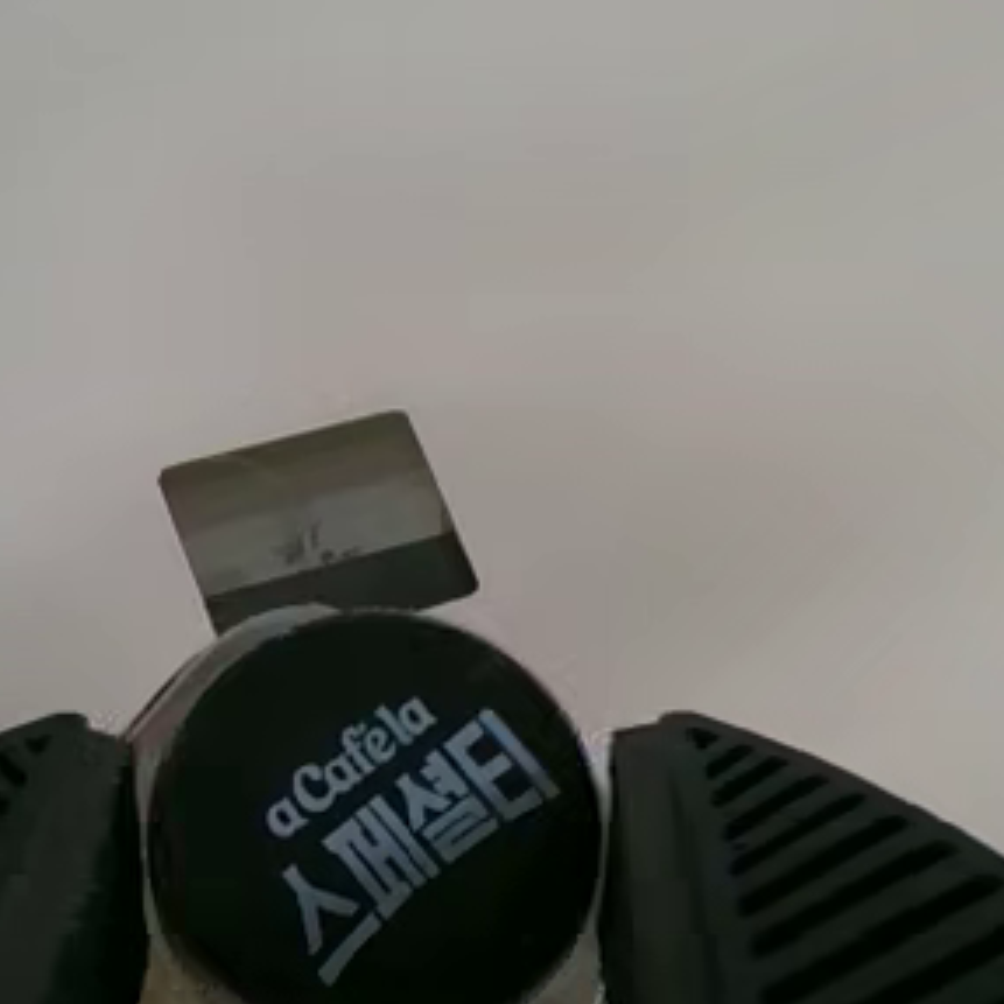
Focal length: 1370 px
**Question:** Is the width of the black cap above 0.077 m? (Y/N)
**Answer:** N.

